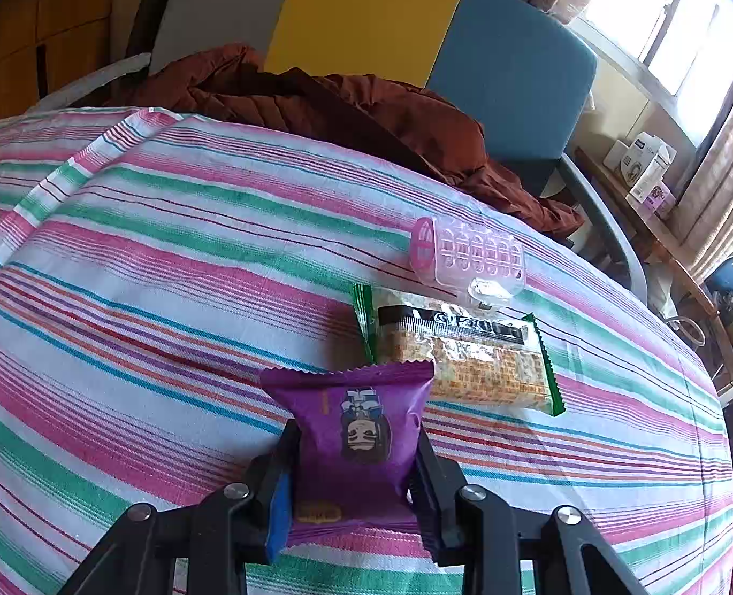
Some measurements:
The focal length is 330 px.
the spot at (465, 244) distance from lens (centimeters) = 17.6
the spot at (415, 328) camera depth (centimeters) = 14.2
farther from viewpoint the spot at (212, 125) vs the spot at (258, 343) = spot at (212, 125)
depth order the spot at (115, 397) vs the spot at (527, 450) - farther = spot at (527, 450)
